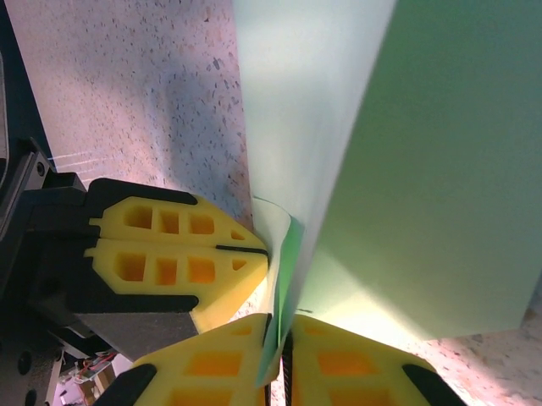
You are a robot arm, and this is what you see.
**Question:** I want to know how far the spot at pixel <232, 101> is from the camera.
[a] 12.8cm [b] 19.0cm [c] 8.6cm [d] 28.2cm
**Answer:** a

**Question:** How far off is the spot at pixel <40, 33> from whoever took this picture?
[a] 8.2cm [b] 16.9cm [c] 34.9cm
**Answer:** c

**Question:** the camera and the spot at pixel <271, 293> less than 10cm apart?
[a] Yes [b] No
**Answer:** b

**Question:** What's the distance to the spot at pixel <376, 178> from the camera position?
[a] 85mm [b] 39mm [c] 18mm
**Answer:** a

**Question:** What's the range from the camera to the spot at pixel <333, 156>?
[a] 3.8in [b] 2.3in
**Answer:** a

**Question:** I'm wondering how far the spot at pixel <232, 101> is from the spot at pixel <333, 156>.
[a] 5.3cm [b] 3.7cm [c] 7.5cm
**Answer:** a

